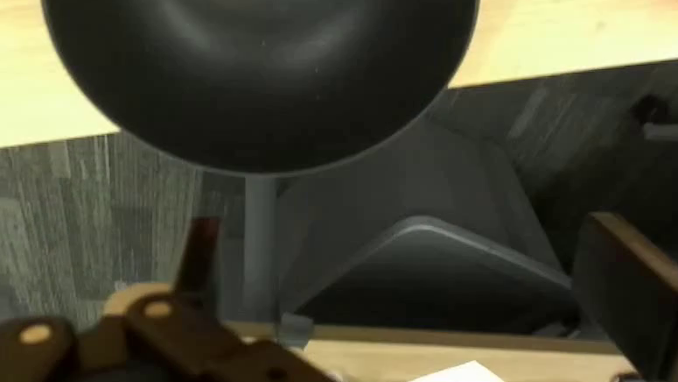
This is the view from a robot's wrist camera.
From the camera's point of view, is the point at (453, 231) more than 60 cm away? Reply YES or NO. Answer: YES.
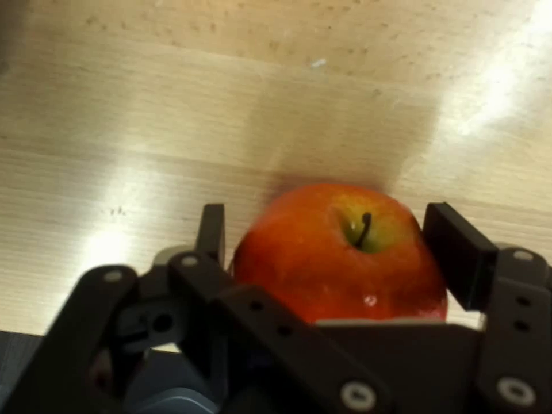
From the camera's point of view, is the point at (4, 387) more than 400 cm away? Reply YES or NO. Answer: NO.
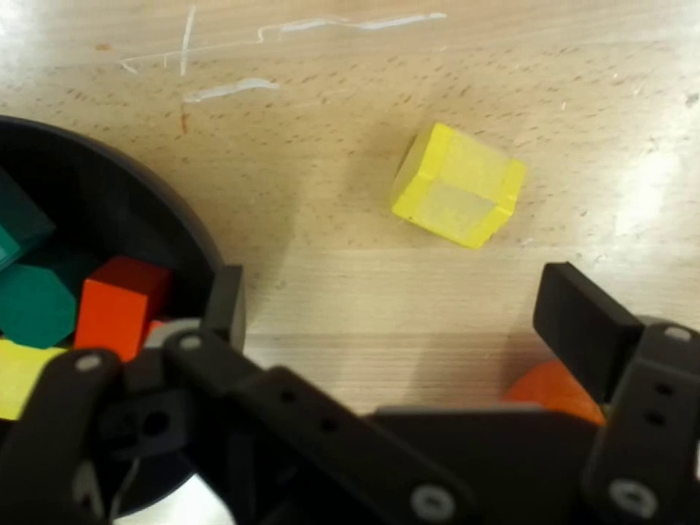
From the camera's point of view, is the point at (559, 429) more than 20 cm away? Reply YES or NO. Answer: NO.
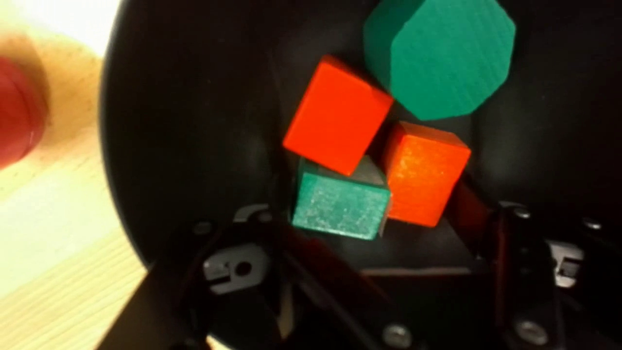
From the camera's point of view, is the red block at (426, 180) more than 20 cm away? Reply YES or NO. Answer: NO.
